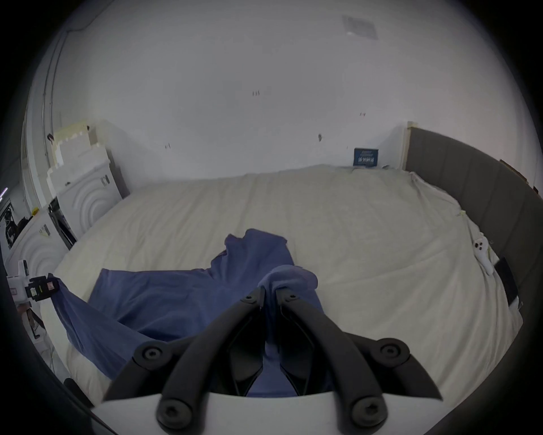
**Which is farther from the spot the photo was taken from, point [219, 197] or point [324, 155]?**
Point [324, 155] is the farther one.

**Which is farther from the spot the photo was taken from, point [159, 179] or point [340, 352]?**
Point [159, 179] is the farther one.

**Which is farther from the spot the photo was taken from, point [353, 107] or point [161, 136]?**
Point [161, 136] is the farther one.

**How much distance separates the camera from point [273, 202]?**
0.580 meters, roughly.

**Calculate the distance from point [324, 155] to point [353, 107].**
Just about 0.357 meters.

